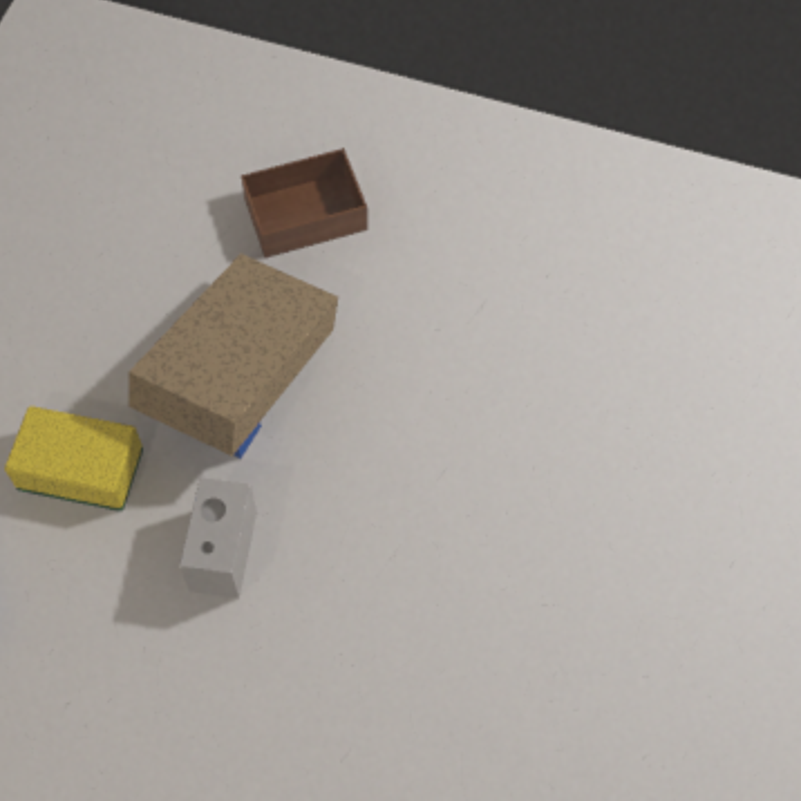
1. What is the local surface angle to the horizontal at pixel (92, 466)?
0 degrees
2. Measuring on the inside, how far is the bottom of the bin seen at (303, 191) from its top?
3.2 cm
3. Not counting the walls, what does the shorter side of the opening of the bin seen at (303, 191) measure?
6.1 cm
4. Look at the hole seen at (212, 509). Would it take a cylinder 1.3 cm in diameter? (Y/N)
Y
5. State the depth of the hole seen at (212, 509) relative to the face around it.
0.9 cm
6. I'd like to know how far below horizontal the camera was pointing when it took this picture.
63 degrees
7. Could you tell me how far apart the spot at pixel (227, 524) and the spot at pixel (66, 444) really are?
14.7 cm
